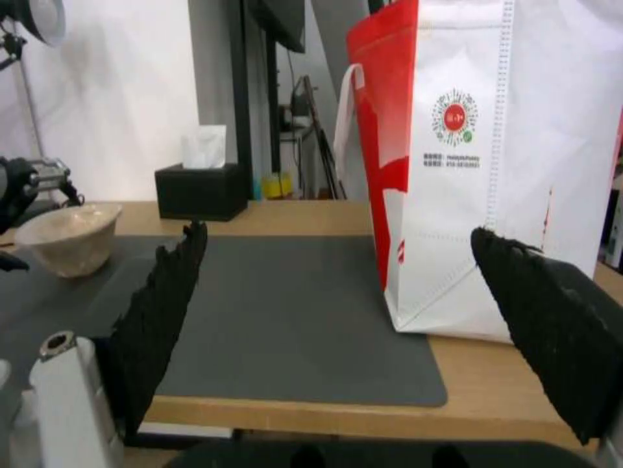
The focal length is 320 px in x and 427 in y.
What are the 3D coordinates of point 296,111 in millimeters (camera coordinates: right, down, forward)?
(-124, -777, 2681)

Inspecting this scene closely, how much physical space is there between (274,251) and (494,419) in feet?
1.392

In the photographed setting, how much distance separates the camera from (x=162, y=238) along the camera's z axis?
27.75 inches

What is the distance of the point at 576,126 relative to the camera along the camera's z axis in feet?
1.026

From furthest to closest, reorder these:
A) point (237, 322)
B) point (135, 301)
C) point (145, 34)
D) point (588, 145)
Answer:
1. point (145, 34)
2. point (237, 322)
3. point (588, 145)
4. point (135, 301)

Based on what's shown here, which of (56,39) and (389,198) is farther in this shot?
(56,39)

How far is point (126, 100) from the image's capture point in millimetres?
938

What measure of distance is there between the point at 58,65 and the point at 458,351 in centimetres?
118.2

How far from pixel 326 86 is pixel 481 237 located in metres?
3.136

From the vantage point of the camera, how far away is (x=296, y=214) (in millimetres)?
822

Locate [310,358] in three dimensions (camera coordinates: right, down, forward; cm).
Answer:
(0.0, 11.2, 38.0)

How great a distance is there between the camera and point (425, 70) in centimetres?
34.2

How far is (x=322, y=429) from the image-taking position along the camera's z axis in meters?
0.329

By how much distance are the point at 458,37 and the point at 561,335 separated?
1.043ft

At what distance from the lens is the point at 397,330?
396 mm

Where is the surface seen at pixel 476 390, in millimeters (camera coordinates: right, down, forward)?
(177, 125, 335)

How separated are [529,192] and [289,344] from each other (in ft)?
0.988

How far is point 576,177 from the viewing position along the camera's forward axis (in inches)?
12.66

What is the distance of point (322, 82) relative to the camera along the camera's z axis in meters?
3.057

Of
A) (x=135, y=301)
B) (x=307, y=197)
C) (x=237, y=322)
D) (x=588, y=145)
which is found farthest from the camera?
(x=307, y=197)

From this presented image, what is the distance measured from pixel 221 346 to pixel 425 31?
1.200ft

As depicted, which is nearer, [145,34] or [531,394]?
[531,394]

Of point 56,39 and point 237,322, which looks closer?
point 237,322
